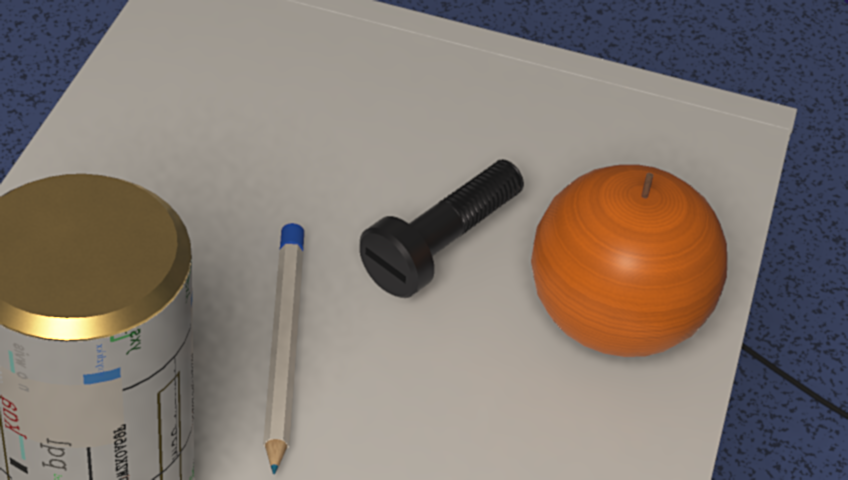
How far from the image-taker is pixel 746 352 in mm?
1095

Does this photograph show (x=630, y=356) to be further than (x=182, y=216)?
No

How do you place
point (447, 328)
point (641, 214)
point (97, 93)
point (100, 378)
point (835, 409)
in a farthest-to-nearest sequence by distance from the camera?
point (835, 409)
point (97, 93)
point (447, 328)
point (641, 214)
point (100, 378)

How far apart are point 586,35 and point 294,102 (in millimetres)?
593

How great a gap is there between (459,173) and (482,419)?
0.127 m

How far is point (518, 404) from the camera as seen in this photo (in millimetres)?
638

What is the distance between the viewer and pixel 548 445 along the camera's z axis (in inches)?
24.64

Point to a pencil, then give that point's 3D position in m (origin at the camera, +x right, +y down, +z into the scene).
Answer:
(284, 345), at (-0.050, 0.038, 0.637)

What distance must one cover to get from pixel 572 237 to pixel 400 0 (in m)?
0.714

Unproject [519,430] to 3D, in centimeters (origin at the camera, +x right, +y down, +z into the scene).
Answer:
(3.4, 6.8, 62.9)

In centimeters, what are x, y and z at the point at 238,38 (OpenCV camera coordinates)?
(-8.1, -8.7, 76.8)

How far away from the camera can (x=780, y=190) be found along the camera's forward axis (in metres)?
1.201

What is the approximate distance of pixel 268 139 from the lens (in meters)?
0.724

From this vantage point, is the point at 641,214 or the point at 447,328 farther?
the point at 447,328

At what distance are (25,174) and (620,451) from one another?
0.258 meters

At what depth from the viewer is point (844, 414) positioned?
3.485ft

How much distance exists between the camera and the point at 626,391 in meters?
0.646

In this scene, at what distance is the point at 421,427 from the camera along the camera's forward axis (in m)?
0.627
